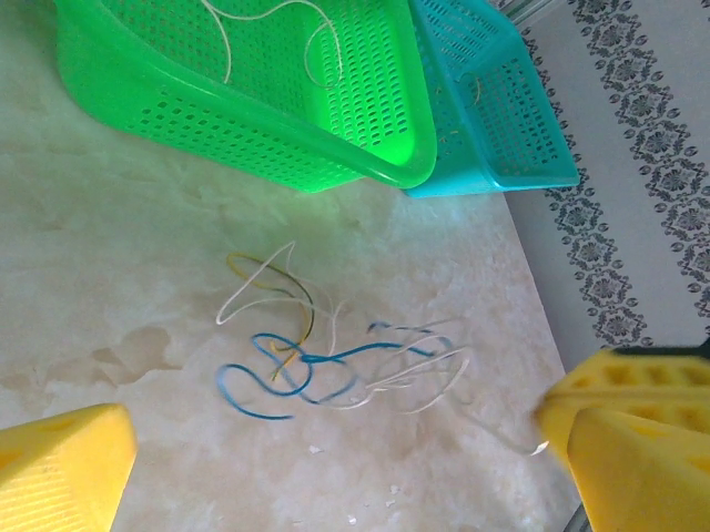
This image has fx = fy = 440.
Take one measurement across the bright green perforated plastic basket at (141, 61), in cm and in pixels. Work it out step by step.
Real size ≈ 24.2 cm
Edges: (72, 95), (426, 95)
Size in the image = 426 − 72 = 354 px
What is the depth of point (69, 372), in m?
0.202
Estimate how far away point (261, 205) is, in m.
0.320
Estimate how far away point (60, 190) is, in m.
0.224
